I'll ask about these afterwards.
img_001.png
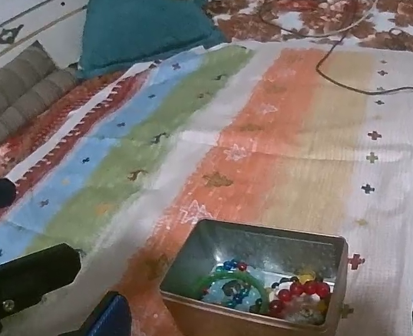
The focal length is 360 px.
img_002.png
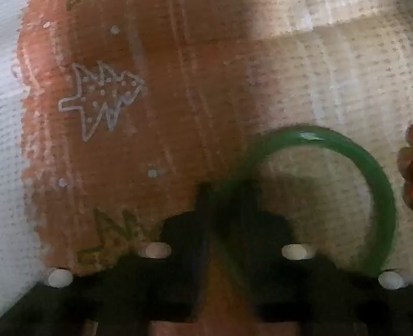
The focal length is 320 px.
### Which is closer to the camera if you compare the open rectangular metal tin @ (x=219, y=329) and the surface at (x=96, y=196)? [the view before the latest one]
The open rectangular metal tin @ (x=219, y=329).

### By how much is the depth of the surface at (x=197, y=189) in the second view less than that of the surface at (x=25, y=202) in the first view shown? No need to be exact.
43 centimetres.

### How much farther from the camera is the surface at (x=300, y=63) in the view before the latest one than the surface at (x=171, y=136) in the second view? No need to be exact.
60 centimetres.

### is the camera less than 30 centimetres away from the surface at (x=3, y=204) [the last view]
Yes.

